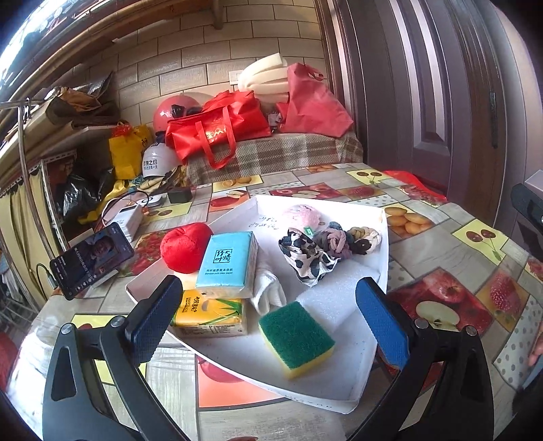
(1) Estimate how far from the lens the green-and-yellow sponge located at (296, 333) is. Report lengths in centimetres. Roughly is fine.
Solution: 15 cm
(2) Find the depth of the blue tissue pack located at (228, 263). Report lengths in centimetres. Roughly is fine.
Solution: 19 cm
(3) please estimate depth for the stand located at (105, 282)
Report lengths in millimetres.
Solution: 258 mm
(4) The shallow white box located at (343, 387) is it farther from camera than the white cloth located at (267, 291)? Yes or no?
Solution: No
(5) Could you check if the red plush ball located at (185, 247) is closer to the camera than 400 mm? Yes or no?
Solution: Yes
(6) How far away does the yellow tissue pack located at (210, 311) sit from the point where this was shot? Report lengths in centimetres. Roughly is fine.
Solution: 18 cm
